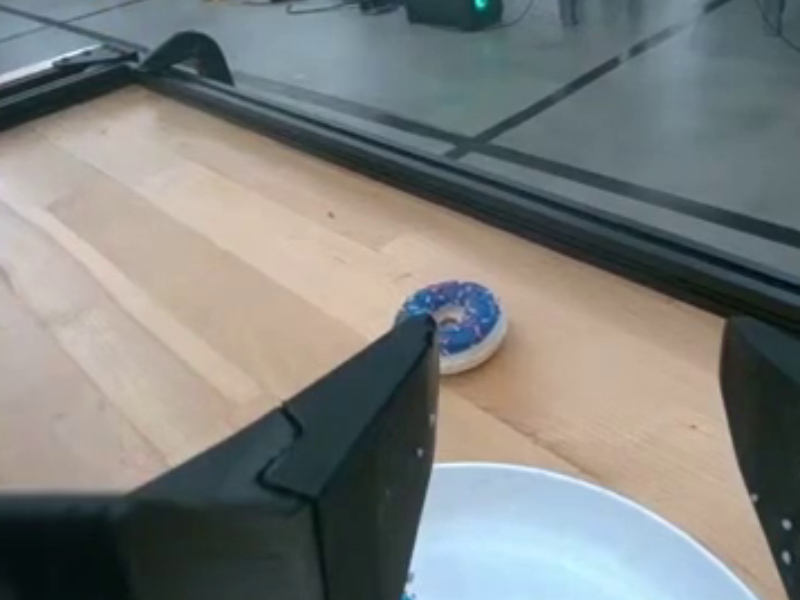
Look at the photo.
**Should the hand be moved left or right to match up with the tiny blue sprinkled donut at pixel [458, 303]?**
Left.

**How far is the small plate at pixel [552, 567] from the tool's pointing line, up or down, in the wrist camera image? Roughly is fine.**
Down by 4 inches.

**Would a 4 inches advance of the TCP along its approach vector fall short of the small plate at pixel [552, 567]? Return a boolean.**
False

**Robot self-check: advance 5 inches in gripper direction; still short of the tiny blue sprinkled donut at pixel [458, 303]? Return a boolean.**
True

